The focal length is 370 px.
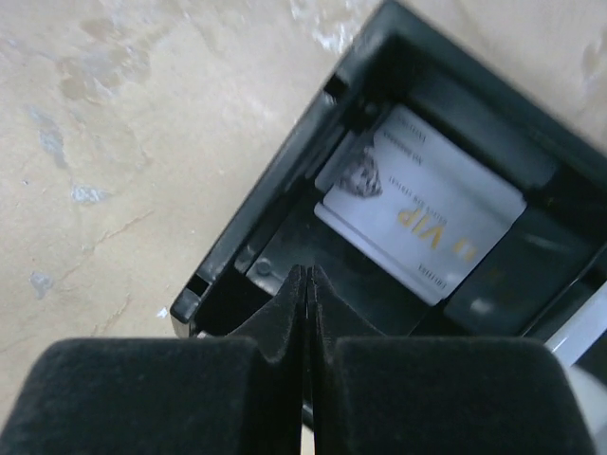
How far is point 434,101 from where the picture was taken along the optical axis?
6.20 inches

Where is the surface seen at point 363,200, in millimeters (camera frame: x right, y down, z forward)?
(29, -17, 198)

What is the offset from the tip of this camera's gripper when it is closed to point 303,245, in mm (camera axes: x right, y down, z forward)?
(-3, -9, 64)

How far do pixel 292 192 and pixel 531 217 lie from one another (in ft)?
0.414

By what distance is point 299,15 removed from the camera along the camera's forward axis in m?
0.198

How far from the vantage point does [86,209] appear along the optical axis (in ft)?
0.750

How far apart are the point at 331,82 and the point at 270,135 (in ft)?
0.290

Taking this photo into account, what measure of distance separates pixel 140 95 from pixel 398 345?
0.227 m

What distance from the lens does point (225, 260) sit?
0.140 m

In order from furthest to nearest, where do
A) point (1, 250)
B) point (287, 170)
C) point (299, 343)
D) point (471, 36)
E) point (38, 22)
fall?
point (1, 250) → point (38, 22) → point (471, 36) → point (287, 170) → point (299, 343)

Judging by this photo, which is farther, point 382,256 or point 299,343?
point 382,256

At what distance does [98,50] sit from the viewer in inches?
8.35

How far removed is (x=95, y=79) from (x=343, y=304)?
20.8cm

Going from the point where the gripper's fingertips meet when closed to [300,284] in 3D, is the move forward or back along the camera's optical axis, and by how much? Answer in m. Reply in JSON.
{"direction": "back", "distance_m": 0.032}

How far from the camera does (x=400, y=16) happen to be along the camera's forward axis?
121mm

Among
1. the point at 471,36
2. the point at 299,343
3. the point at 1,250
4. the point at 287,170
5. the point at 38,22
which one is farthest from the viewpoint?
the point at 1,250

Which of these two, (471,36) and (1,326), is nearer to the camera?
(471,36)

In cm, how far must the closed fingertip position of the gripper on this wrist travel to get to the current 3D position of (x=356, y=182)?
6.8

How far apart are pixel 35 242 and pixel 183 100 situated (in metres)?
0.134

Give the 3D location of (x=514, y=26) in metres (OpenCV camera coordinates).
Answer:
(0.104, -0.105, 0.187)

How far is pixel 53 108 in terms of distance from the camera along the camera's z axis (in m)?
0.221

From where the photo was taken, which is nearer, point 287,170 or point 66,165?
point 287,170

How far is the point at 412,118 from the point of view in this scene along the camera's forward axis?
0.622 ft

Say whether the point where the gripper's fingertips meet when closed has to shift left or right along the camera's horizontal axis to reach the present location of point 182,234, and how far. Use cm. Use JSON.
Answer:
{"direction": "left", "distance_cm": 7.6}

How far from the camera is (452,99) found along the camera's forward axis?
0.142 m

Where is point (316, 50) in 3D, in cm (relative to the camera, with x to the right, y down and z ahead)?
(0.3, -9.8, 20.0)

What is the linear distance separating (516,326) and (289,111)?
0.171m
